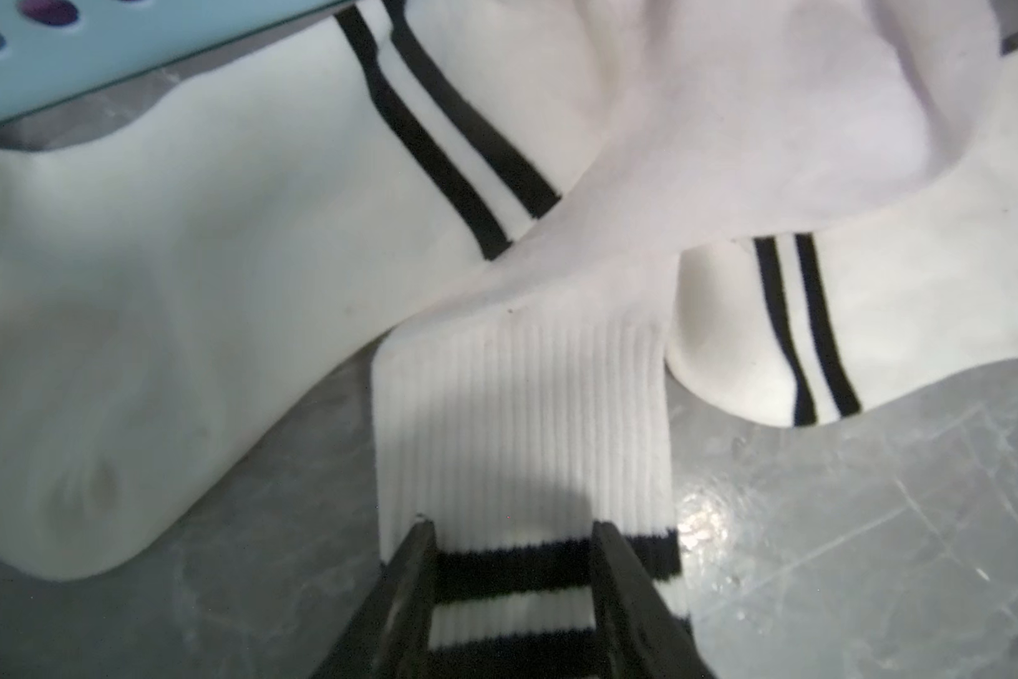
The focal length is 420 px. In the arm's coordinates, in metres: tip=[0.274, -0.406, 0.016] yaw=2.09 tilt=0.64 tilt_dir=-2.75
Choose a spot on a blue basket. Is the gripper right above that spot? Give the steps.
Blue basket: pixel (69, 9)
Spot straight below the gripper: (522, 543)
Gap right in the image ≈ -0.105 m
Gap up in the image ≈ 0.113 m
Image right, in the arm's axes = (cos(yaw), sin(yaw)) = (cos(2.09), sin(2.09)) = (-0.496, 0.868)
Image up, in the arm's axes = (-sin(yaw), cos(yaw)) = (-0.868, -0.496)
Move = gap right * image right + gap up * image up = -0.105 * (-0.496, 0.868) + 0.113 * (-0.868, -0.496) = (-0.046, -0.147) m
Target = tip + move = (0.274, -0.406) + (-0.046, -0.147) = (0.228, -0.553) m
Length of the move = sqrt((-0.046)^2 + (-0.147)^2) = 0.154 m
Lined up (within 0.02 m)? 0.154 >= 0.02, so no
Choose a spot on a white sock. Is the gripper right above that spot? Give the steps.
White sock: pixel (992, 269)
Spot straight below the gripper: (522, 543)
Gap right in the image ≈ 0.126 m
Gap up in the image ≈ 0.061 m
Image right, in the arm's axes = (cos(yaw), sin(yaw)) = (cos(2.09), sin(2.09)) = (-0.496, 0.868)
Image up, in the arm's axes = (-sin(yaw), cos(yaw)) = (-0.868, -0.496)
Move = gap right * image right + gap up * image up = 0.126 * (-0.496, 0.868) + 0.061 * (-0.868, -0.496) = (-0.115, 0.079) m
Target = tip + move = (0.274, -0.406) + (-0.115, 0.079) = (0.159, -0.327) m
Length of the move = sqrt((-0.115)^2 + 0.079^2) = 0.140 m
Lined up (within 0.02 m)? 0.140 >= 0.02, so no
